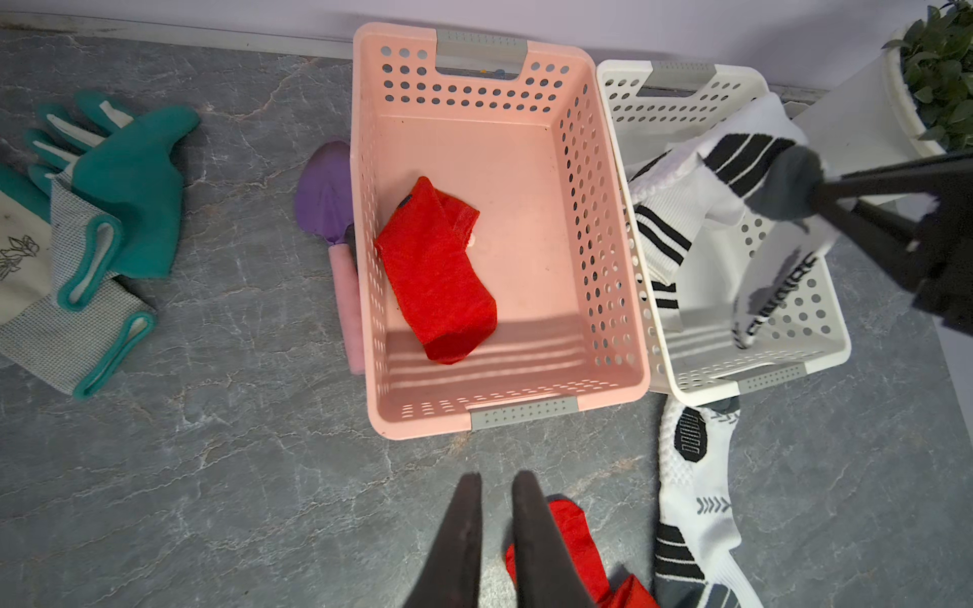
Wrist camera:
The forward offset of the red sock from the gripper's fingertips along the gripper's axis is 21.3 centimeters.
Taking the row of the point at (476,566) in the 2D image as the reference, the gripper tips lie above it.
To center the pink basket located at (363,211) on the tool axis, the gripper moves 9.2 centimeters left and 3.0 centimeters up.
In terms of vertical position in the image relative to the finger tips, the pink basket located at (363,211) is further up.
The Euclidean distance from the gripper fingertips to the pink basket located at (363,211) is 21.1 centimeters.
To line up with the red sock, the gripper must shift left.
